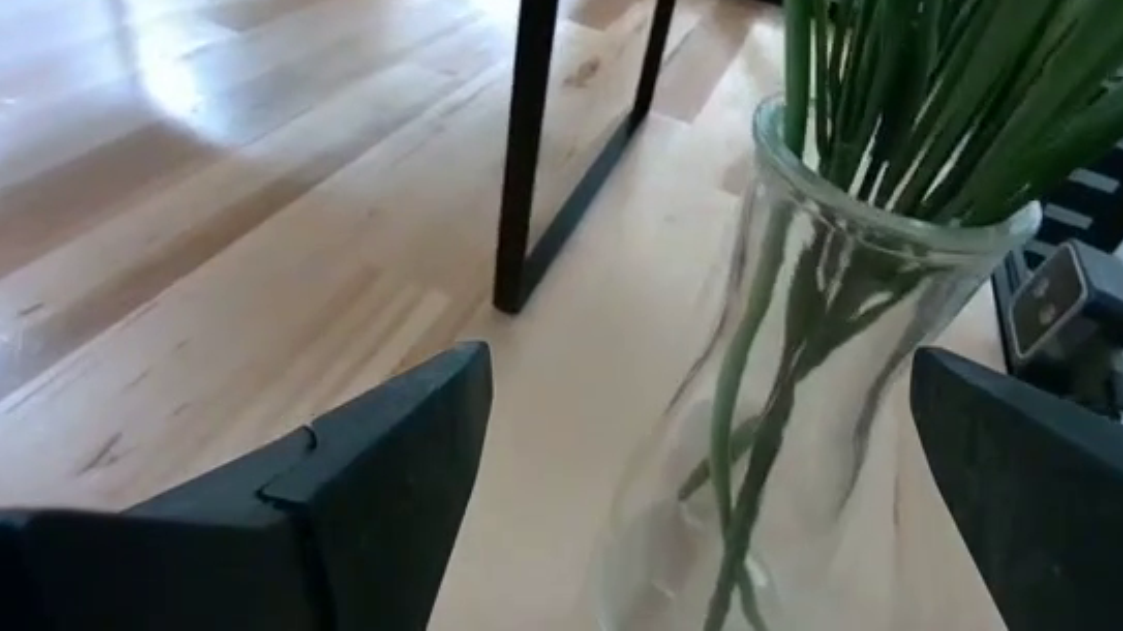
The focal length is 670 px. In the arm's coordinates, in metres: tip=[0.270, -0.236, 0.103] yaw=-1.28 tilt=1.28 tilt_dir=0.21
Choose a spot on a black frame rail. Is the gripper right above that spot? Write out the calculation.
Black frame rail: at (518, 267)
Spot straight below the gripper: below the image
Offset right in the image ≈ -0.041 m
Offset up in the image ≈ 0.123 m
Image right, in the arm's axes = (cos(yaw), sin(yaw)) = (cos(-1.28), sin(-1.28)) = (0.287, -0.958)
Image up, in the arm's axes = (-sin(yaw), cos(yaw)) = (0.958, 0.287)
Move = offset right * image right + offset up * image up = -0.041 * (0.287, -0.958) + 0.123 * (0.958, 0.287) = (0.106, 0.075) m
Goal = tip + move = (0.270, -0.236) + (0.106, 0.075) = (0.376, -0.161) m
Distance to move = sqrt(0.106^2 + 0.075^2) = 0.130 m
Lined up (within 0.02 m)? 0.130 >= 0.02, so no
